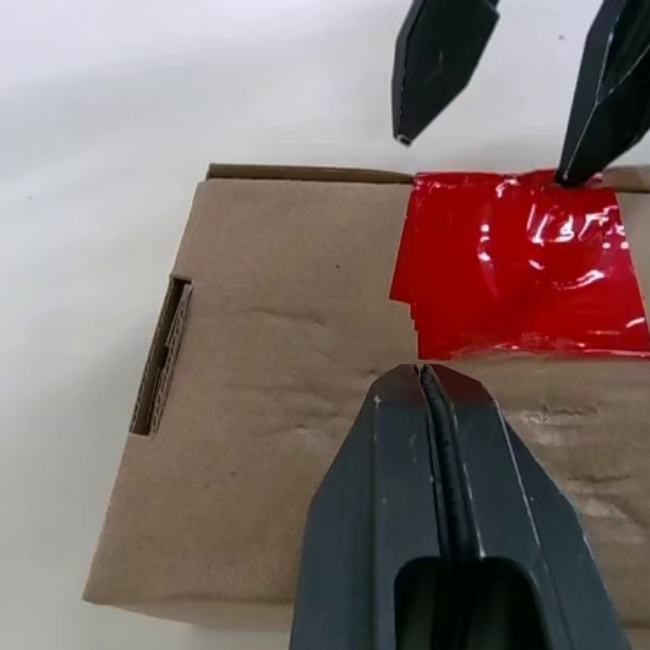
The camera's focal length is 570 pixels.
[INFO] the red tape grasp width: 5.0cm
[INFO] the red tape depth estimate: 12.0cm
